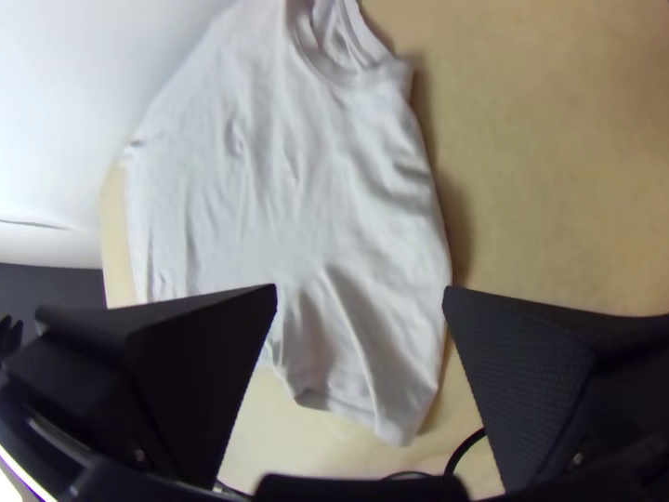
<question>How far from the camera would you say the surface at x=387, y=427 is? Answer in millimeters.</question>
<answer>approximately 231 millimeters</answer>
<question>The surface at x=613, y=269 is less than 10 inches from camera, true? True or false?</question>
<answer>true</answer>
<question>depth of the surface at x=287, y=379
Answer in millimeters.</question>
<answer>approximately 283 millimeters</answer>
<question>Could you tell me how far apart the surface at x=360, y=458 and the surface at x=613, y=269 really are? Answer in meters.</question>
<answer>approximately 0.286 meters</answer>
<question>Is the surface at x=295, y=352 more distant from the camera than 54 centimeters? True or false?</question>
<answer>false</answer>
